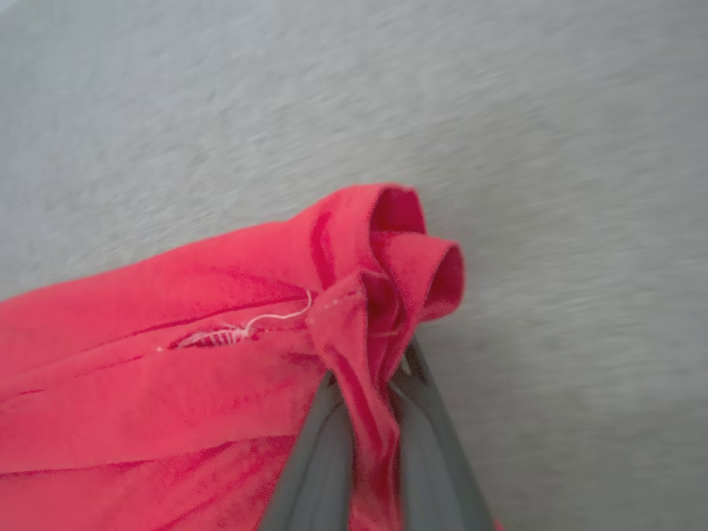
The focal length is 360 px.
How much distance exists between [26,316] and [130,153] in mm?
83

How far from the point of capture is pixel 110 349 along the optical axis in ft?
0.463

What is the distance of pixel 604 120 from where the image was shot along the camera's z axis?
117 millimetres

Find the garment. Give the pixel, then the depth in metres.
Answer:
(82,390), 0.141 metres

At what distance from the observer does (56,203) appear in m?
0.180

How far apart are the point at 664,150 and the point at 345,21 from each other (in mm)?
135

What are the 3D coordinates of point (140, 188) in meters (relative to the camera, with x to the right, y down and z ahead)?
(-0.095, -0.034, 0.165)

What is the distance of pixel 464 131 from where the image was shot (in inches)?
5.05

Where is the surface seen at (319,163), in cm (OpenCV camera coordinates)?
(-1.3, -3.9, 14.1)

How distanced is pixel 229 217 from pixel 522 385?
120 mm

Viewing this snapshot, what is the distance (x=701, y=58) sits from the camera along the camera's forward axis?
113 millimetres

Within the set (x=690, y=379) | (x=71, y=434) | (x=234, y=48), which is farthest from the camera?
(x=234, y=48)

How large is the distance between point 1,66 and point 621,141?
0.379 meters

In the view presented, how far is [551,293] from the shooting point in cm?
10.8

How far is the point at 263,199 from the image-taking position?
14.4cm

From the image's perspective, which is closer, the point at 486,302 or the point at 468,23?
the point at 486,302

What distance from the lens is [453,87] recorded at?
13.4 centimetres

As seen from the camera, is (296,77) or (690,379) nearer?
(690,379)
